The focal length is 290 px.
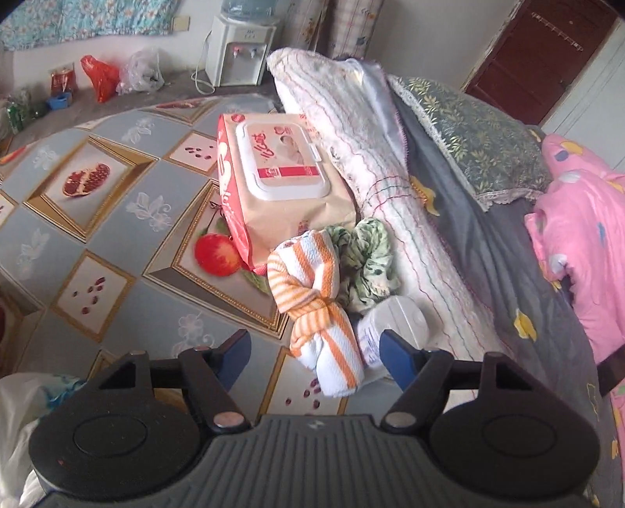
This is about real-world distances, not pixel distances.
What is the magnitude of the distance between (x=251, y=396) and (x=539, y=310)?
38.0 centimetres

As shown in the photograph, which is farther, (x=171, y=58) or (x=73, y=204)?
(x=171, y=58)

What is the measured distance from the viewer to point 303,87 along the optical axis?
1.039ft

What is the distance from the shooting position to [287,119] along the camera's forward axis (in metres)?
0.303

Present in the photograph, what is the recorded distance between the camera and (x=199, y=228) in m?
0.265

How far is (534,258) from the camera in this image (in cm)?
38.4

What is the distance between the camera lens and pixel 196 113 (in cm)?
34.8

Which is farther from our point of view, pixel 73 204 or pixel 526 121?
pixel 526 121

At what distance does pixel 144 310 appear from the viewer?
21.0 cm

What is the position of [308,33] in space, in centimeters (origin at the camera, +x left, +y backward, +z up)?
(4.6, -119.4, 125.0)

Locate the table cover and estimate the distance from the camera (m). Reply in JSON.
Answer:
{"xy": [97, 219], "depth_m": 0.232}

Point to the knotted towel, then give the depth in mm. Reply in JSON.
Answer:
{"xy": [326, 313], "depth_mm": 206}

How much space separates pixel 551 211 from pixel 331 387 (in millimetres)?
466

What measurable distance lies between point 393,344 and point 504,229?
14.70 inches

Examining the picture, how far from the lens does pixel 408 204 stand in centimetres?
26.7

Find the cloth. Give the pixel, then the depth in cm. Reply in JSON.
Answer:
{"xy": [367, 258], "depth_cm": 24.7}

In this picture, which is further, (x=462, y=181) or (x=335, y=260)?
(x=462, y=181)

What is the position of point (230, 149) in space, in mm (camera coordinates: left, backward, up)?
(85, -262, 116)

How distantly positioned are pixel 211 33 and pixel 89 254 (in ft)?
5.007

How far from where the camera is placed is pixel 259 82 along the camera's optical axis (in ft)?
4.295
